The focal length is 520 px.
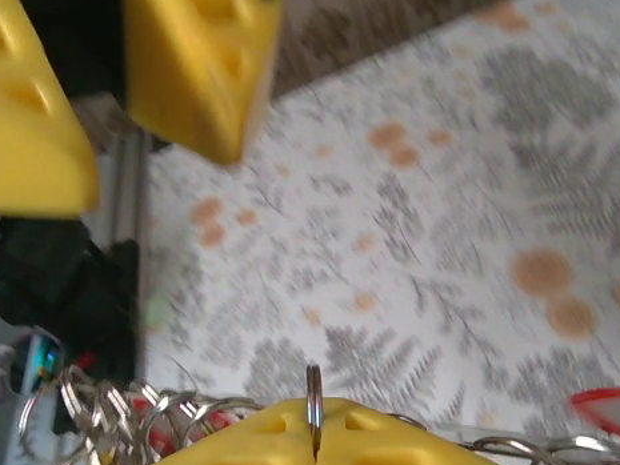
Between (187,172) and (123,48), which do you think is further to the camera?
(187,172)

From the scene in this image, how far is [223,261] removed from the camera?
0.490 metres

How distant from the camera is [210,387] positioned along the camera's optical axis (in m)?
0.408

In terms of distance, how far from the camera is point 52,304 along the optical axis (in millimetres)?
393

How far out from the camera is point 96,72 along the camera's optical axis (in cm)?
15.1

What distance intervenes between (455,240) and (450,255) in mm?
15

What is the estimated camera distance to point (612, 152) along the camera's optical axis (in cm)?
41.8

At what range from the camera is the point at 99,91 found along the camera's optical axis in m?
0.155

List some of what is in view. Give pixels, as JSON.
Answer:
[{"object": "keyring", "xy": [312, 381]}]

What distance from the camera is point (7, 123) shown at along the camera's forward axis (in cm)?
7.8

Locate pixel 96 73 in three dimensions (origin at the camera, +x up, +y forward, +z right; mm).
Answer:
(46, 151, -62)

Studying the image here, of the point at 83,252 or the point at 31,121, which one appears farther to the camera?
the point at 83,252

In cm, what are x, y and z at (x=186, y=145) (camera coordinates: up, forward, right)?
(2.0, 11.9, -2.8)

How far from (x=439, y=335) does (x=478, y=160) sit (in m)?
0.175

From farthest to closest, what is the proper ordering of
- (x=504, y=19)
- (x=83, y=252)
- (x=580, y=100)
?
1. (x=504, y=19)
2. (x=580, y=100)
3. (x=83, y=252)

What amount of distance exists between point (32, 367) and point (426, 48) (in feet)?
1.756

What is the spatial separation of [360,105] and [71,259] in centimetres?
33.6

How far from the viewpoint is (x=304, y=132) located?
57.5 cm
